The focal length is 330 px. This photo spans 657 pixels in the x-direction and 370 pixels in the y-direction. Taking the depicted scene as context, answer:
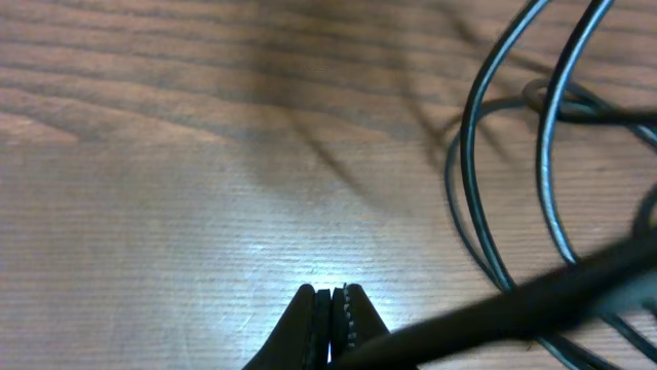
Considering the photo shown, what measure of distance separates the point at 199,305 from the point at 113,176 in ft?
0.275

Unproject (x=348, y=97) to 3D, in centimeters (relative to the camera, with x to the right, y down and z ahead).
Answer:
(0.9, -4.7, 17.9)

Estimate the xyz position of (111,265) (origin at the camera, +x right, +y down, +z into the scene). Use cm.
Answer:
(-11.9, 4.3, 17.9)

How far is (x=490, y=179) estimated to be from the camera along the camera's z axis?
7.49 inches

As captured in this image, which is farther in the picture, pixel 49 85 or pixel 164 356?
pixel 164 356

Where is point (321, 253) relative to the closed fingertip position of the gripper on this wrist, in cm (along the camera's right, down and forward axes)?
(-0.4, 0.4, 9.2)

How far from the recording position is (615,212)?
199mm

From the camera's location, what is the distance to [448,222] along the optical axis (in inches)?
7.53

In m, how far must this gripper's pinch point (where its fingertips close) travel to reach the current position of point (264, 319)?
0.110

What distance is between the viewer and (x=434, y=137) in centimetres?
18.5

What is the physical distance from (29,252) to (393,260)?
0.197m

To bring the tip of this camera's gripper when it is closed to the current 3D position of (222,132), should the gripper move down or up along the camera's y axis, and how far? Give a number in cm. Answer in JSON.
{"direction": "up", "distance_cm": 6.2}

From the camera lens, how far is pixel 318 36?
0.174m

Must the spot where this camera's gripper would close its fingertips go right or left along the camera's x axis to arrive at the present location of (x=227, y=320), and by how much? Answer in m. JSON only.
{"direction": "left", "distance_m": 0.058}

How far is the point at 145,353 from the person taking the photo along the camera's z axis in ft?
0.612

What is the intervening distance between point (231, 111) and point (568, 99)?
0.189 meters

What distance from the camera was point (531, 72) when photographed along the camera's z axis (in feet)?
0.606

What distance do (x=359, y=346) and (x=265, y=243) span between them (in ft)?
0.418

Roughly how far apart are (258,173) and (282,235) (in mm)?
37

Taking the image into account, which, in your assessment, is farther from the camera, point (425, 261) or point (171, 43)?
point (425, 261)

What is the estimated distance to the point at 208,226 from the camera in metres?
0.181

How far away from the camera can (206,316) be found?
18.7 cm

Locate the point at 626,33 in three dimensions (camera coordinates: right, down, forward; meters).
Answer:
(0.167, -0.086, 0.186)

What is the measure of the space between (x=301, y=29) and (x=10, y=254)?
19.4 centimetres
